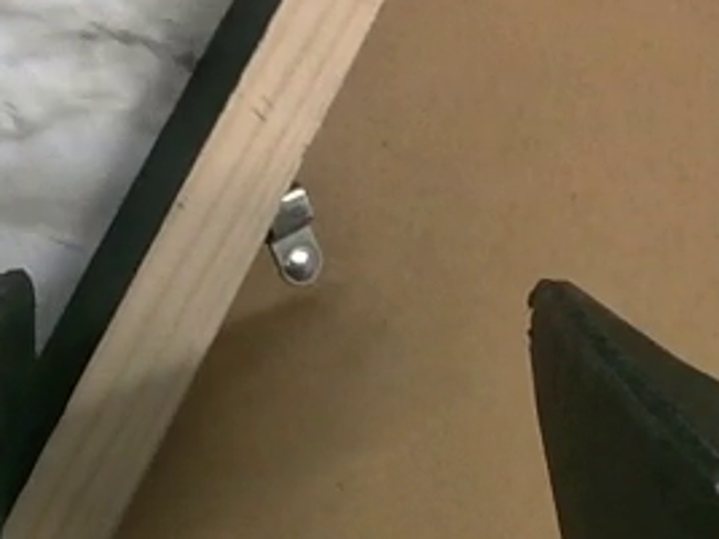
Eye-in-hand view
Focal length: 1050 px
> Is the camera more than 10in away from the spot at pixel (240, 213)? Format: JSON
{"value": false}
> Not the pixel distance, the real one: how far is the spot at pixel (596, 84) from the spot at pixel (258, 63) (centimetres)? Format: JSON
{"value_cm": 8.2}
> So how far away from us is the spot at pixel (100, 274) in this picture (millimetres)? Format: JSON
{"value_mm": 155}
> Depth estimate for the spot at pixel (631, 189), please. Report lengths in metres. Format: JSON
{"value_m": 0.216}
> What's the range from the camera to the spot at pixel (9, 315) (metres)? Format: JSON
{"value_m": 0.138}
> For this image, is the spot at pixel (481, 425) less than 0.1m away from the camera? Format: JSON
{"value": false}
